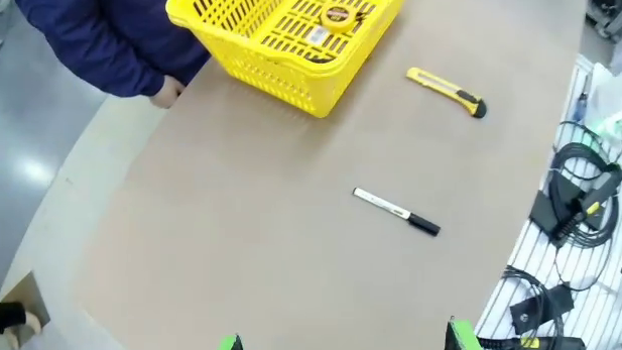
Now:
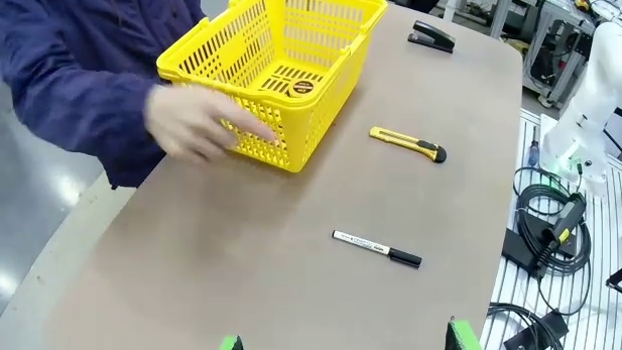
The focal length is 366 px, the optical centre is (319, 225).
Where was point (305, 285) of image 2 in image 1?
[321, 243]
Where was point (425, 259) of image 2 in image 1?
[444, 229]
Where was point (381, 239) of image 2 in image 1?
[402, 202]
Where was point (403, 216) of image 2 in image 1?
[429, 177]
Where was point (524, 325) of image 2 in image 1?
[533, 293]
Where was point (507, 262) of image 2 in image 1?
[530, 225]
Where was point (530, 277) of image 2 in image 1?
[550, 244]
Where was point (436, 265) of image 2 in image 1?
[453, 236]
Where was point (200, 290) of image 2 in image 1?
[218, 240]
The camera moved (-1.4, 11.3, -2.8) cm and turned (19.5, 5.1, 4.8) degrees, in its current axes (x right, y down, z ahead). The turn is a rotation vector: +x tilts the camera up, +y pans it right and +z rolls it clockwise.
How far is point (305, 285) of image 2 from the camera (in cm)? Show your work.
Match in image 1: (321, 243)
Lens distortion: small
Corrected for the turn = (321, 243) rotated by (-19.5, -5.1, -4.8) degrees = (294, 377)
Disparity in y = 377 − 285 = 92 px
Pixels from centre = 377 − 225 = 152 px
Depth = (focal length × move down − pixels from centre × move ahead) ÷ disparity = (366 × 11.3 − 152 × (-2.8)) ÷ 92 = (4135.8 − (-425.6)) ÷ 92 = 4561.4 ÷ 92 = 49.6 cm
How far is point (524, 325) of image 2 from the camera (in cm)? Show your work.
Match in image 1: (533, 293)
Lens distortion: too large to triangulate
Estimated depth ≈ 62.1 cm
